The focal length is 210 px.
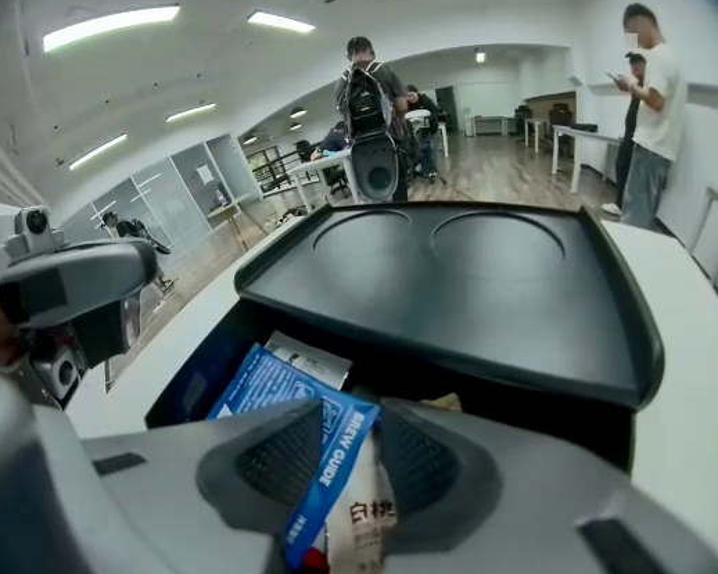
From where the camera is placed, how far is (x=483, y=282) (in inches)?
3.70

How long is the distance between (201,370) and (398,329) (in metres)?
0.151

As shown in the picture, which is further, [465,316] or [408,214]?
[408,214]

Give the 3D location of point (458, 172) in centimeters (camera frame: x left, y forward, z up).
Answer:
(-155.5, 290.2, 180.4)

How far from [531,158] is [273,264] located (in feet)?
15.834

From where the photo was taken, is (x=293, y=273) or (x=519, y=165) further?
(x=519, y=165)

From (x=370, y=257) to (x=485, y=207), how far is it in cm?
10.3

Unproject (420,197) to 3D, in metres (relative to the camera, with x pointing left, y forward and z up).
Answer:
(-0.763, 2.438, 1.110)

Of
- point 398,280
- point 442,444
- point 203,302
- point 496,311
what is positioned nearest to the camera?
point 442,444

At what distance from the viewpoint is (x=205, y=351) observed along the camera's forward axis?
0.133 meters

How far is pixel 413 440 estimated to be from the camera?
0.069 m

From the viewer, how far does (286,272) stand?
150 millimetres

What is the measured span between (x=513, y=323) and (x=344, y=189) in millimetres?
3697

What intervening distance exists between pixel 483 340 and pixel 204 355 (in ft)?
0.584

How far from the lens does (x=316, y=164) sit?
2.158 meters

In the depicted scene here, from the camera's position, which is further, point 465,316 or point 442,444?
point 465,316

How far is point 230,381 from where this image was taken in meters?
0.151

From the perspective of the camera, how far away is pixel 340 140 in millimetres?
2534

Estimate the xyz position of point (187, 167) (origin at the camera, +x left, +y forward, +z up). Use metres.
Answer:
(4.097, 3.802, 2.940)

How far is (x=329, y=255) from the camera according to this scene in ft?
0.494

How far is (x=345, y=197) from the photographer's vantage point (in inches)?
125.17

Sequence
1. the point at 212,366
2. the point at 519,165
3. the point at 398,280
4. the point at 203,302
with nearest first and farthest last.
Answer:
1. the point at 398,280
2. the point at 212,366
3. the point at 203,302
4. the point at 519,165

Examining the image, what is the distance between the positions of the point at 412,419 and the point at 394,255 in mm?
92
